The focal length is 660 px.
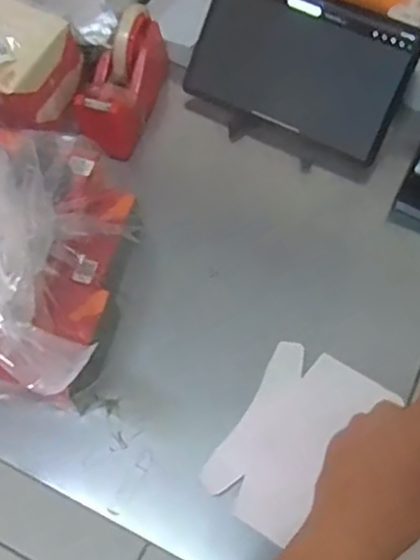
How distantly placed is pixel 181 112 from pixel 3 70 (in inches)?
8.99

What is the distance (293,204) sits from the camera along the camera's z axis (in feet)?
2.494

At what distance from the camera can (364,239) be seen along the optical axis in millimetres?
750

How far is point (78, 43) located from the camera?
74.4cm

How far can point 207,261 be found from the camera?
70.0 cm

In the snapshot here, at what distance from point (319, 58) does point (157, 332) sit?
1.200ft

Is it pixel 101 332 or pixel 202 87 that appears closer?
pixel 101 332

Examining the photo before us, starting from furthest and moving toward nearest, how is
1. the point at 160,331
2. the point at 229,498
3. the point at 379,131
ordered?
1. the point at 379,131
2. the point at 160,331
3. the point at 229,498

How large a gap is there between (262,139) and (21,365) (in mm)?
441

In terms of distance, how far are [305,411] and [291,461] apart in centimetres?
4.9

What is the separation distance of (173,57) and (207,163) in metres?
0.147

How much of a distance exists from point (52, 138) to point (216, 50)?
0.250 metres

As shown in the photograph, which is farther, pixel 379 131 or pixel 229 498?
pixel 379 131

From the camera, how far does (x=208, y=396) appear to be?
2.159 ft

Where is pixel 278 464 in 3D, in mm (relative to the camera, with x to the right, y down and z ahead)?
(65, 173, 628)

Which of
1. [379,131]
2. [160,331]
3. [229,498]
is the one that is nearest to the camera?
[229,498]

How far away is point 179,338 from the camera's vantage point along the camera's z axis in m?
0.676

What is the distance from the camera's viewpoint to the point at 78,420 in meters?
0.656

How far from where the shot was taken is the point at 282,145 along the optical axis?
2.597ft

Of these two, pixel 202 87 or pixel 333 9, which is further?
pixel 202 87

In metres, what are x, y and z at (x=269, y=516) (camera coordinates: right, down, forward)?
(0.055, 0.214, 0.609)

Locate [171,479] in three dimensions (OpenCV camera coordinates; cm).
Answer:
(-3.5, 18.5, 62.6)

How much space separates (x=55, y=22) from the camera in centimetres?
68.9
